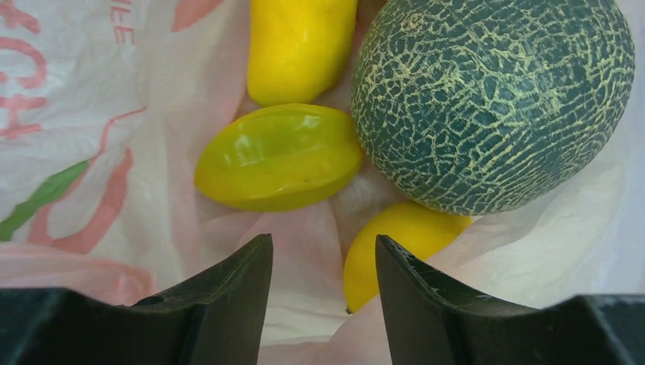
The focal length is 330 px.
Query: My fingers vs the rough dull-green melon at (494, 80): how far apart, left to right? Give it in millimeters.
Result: Right by 60 millimeters
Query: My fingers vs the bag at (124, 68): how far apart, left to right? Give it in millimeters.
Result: Left by 132 millimeters
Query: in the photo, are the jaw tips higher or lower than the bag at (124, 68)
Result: Lower
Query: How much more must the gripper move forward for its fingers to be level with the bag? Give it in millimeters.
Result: 121 millimeters
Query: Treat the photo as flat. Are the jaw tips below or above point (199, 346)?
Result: Above
